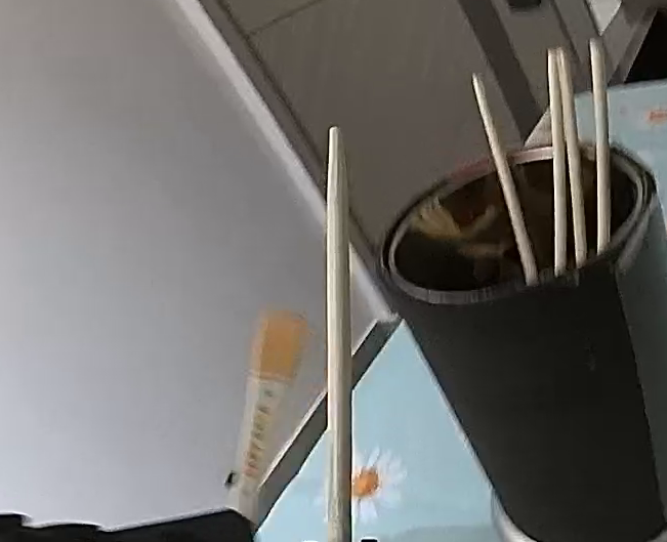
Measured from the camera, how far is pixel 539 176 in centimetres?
25.3

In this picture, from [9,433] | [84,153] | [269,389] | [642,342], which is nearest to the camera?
[642,342]

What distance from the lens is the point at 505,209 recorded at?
26.2 cm

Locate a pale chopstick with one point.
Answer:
(338, 344)

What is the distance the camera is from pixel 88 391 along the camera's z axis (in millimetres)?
1365

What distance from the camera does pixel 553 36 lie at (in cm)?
117.2

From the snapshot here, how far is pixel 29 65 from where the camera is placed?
129.9cm

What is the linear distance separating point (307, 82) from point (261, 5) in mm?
242

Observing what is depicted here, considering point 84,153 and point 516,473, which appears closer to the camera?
point 516,473

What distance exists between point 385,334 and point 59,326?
1082 millimetres

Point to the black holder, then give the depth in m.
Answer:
(556, 385), 0.195 m

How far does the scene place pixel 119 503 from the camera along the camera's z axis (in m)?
1.393

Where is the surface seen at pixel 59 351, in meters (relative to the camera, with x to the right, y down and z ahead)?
(-0.619, 0.162, 1.324)

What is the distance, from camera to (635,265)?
177 mm

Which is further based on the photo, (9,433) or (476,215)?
(9,433)

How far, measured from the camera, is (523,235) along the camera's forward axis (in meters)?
0.249

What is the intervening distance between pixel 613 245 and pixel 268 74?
1.597 meters

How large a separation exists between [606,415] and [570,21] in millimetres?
1148

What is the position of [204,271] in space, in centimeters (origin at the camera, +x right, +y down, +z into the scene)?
(-33.4, -0.6, 162.0)
